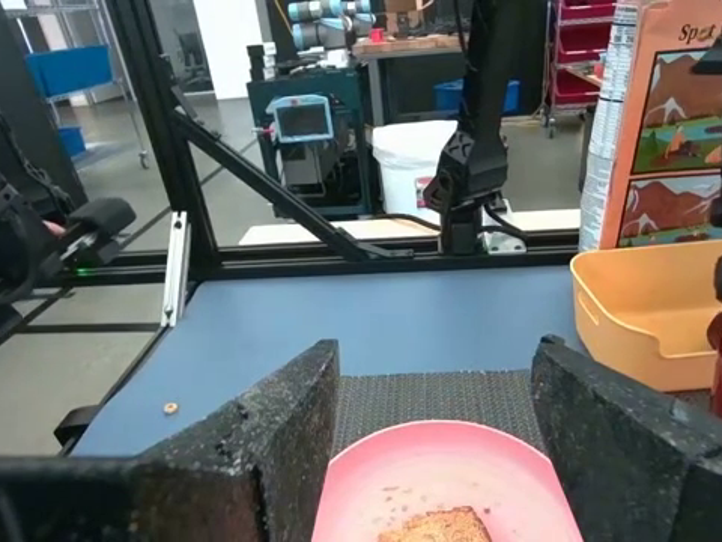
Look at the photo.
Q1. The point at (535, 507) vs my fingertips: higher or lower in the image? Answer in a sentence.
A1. In the image, the point at (535, 507) appears lower than the fingertips.

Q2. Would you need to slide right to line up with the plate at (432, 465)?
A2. yep

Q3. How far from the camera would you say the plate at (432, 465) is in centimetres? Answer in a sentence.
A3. The plate at (432, 465) sits about 36.5 cm away.

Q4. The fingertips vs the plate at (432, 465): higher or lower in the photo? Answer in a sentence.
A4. In the photo, the fingertips appear higher than the plate at (432, 465).

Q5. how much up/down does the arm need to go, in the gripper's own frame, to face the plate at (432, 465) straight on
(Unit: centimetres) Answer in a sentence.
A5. Shift 20.8 cm down to line up.

